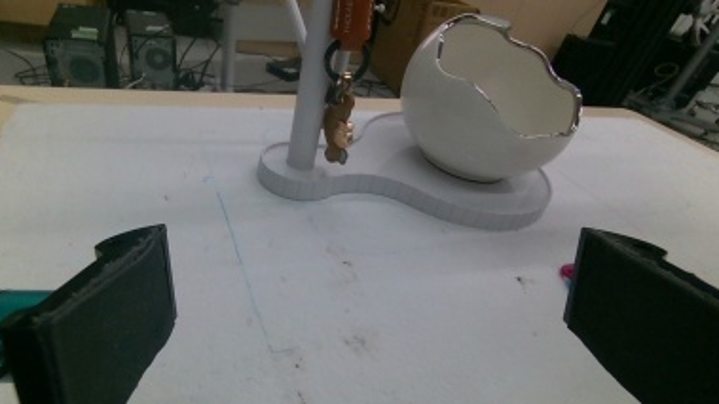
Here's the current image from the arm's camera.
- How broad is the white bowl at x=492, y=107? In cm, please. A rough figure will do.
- Around 12 centimetres across.
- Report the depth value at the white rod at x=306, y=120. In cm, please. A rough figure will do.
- The depth is 27 centimetres.
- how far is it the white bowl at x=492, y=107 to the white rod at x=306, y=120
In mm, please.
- Straight line: 122 millimetres.
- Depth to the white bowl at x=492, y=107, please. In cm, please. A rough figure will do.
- 27 centimetres or so.
